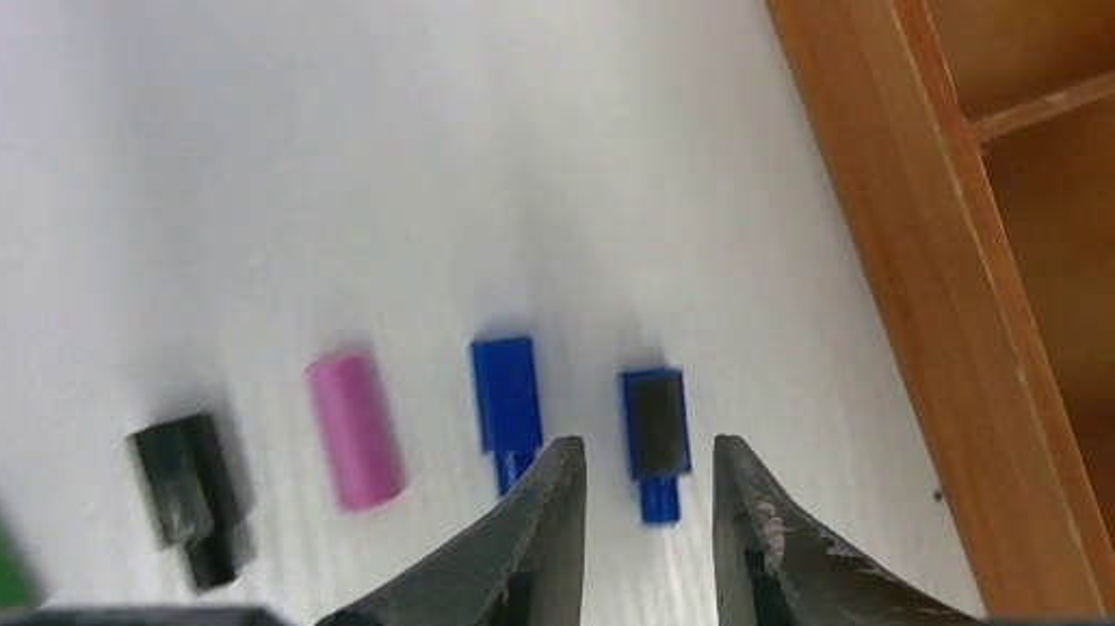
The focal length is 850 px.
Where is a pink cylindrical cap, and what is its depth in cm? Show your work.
Location: (351, 410)
Endpoints: (337, 353), (376, 506)
Size in pixels = √((376 − 337)² + (506 − 353)²) = 158 px
Physical size ≈ 3.2 cm
Distance from the camera = focal length × physical size / size in pixels = 850 × 3.2 / 158 = 17.2 cm
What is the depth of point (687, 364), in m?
0.19
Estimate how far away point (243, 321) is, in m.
0.17
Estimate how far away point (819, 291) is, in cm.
19.2
